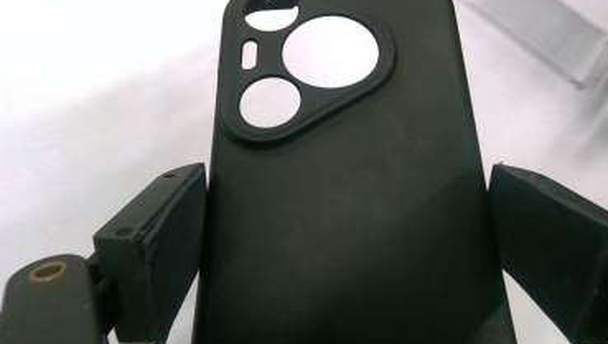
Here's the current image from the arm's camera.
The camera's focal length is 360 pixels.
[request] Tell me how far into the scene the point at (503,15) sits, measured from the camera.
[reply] Roughly 31.1 centimeters from the viewpoint.
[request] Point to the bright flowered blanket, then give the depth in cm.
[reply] I don't see any bright flowered blanket in this image.
